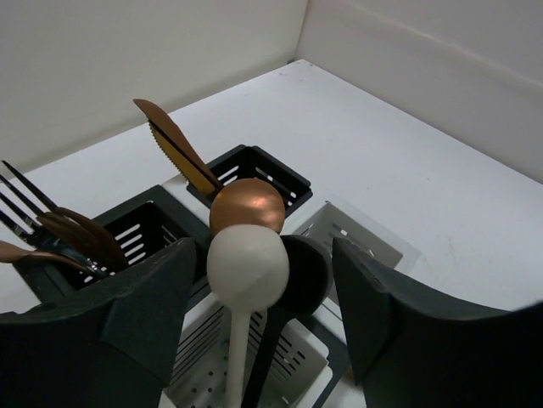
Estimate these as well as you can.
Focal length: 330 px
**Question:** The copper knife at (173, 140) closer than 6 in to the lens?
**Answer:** nope

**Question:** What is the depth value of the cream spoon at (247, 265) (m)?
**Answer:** The cream spoon at (247, 265) sits about 0.176 m away.

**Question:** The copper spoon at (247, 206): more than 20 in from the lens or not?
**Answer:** nope

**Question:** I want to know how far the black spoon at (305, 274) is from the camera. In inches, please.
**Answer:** It's 7.7 in away.

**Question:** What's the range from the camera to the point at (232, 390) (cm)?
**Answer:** I'd estimate 20.0 cm.

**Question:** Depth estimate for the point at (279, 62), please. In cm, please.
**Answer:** Estimated at 75.0 cm.

